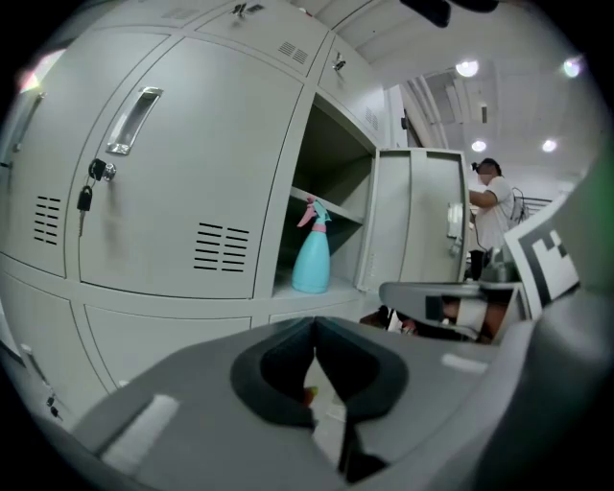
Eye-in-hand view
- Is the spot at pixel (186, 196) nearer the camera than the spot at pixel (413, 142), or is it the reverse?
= spot at pixel (186, 196)
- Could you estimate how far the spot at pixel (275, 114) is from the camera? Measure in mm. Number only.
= 183
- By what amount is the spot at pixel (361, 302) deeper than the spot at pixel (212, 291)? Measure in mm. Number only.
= 213
